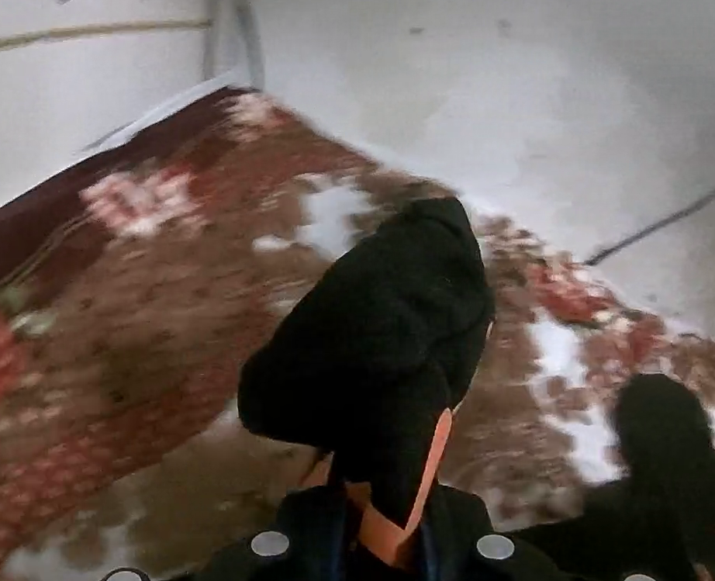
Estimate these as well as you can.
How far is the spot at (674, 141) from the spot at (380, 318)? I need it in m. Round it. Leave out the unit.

0.75

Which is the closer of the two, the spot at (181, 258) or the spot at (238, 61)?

spot at (181, 258)

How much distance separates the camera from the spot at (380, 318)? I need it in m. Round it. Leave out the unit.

0.11

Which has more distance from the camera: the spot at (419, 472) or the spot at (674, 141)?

spot at (674, 141)

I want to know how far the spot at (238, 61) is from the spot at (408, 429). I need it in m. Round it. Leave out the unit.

0.83

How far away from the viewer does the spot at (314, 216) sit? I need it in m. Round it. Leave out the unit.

0.59

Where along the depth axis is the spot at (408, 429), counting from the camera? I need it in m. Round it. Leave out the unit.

0.10

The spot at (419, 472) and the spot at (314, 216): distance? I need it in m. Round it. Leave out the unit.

0.52

